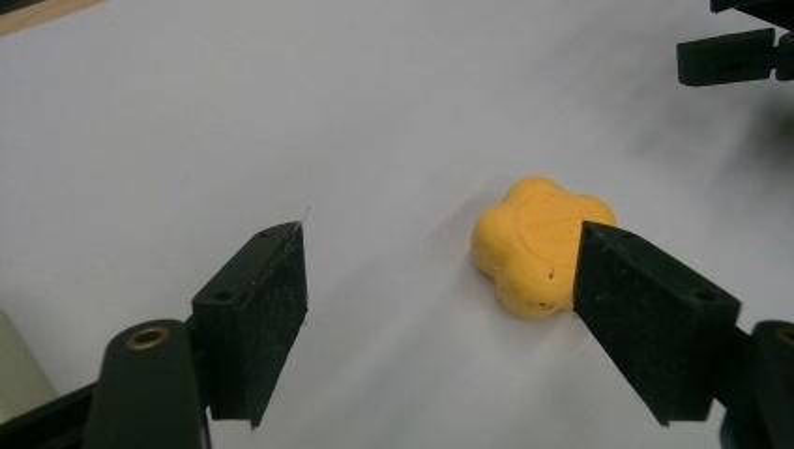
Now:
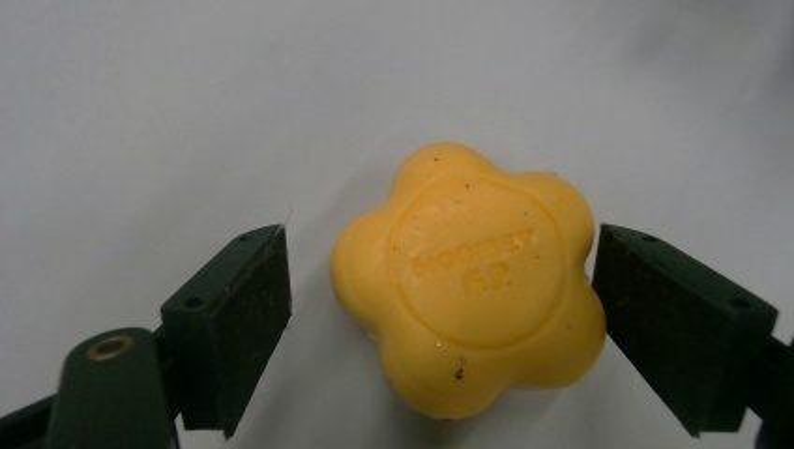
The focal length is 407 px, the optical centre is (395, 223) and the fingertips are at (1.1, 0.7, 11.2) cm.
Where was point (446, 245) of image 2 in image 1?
[542, 220]
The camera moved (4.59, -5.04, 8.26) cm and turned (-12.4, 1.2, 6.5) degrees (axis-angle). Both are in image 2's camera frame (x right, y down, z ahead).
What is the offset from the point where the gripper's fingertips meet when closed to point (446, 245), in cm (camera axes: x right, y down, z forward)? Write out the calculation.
Match in image 1: (542, 220)
Lens distortion: small
Corrected for the turn = (542, 220) rotated by (12.4, -1.2, -6.5) degrees = (530, 114)
Disparity in y = 114 − 245 = -131 px
Pixels from centre = 114 − 223 = -109 px
Depth = (focal length × move down − pixels from centre × move ahead) / disparity = (407 × (-5.04) − (-109) × 8.26) / (-131) = (-2051.28 − (-900.34)) / (-131) = -1150.94 / (-131) = 8.8 cm
Right of the camera = (x − centre x) × depth / focal length = (446 − 395) × 8.8 / 407 = 1.1 cm
Down from the camera = (y − centre y) × depth / focal length = (245 − 223) × 8.8 / 407 = 0.5 cm
From the fingertips = (right, down, depth) − fingertips = (1.1, 0.5, 8.8) − (1.1, 0.7, 11.2) = (0.0, -0.2, -2.4) cm
Would the fingertips close on that exact spot? yes
